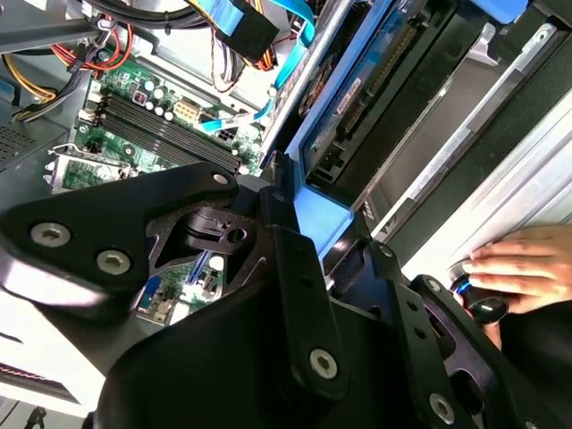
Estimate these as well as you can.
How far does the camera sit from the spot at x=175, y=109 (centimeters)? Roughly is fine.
It's 31 cm away.

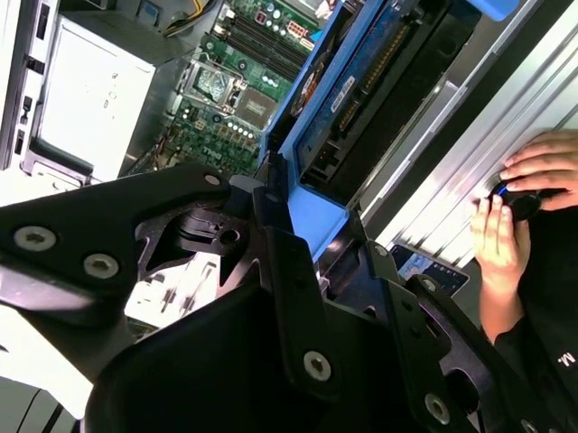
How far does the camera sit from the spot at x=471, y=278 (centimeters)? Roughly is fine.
It's 62 cm away.

